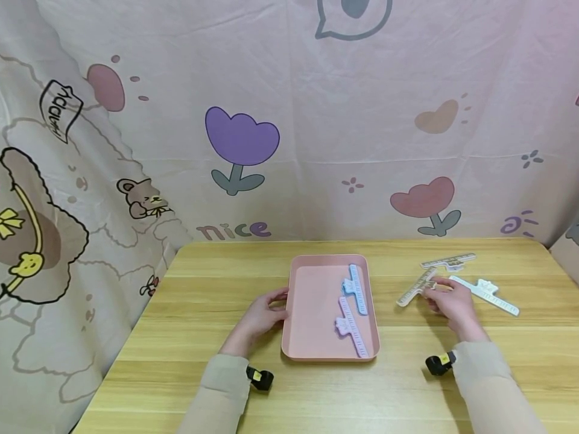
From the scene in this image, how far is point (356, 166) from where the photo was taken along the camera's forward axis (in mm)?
585

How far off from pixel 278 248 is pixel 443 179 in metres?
0.460

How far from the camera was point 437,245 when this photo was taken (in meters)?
0.739

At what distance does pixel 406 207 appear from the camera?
2.184ft

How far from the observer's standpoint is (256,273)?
72.1 centimetres

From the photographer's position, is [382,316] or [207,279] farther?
[207,279]

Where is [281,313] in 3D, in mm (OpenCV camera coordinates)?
(-14, 211, 557)

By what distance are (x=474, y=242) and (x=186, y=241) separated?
80.9 centimetres

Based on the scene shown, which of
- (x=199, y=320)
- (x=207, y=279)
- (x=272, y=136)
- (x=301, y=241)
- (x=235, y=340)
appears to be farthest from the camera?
(x=301, y=241)

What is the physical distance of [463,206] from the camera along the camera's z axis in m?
0.664

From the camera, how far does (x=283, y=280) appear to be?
0.692 meters

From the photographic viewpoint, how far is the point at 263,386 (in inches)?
18.82

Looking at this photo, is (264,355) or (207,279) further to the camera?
(207,279)

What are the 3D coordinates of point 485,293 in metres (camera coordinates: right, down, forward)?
(0.438, 0.190, 0.588)

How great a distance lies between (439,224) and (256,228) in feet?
1.613

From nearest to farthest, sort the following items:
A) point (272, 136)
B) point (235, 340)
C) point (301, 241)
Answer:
1. point (235, 340)
2. point (272, 136)
3. point (301, 241)

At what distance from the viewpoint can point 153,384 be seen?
1.808 feet

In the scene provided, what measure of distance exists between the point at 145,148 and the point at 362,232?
0.555 meters

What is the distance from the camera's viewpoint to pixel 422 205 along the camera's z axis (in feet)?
2.170

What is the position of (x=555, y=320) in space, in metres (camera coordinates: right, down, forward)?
(0.545, 0.237, 0.528)

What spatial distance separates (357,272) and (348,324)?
5.99 inches

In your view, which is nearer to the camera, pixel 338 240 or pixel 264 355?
pixel 264 355

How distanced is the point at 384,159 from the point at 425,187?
14.1 cm
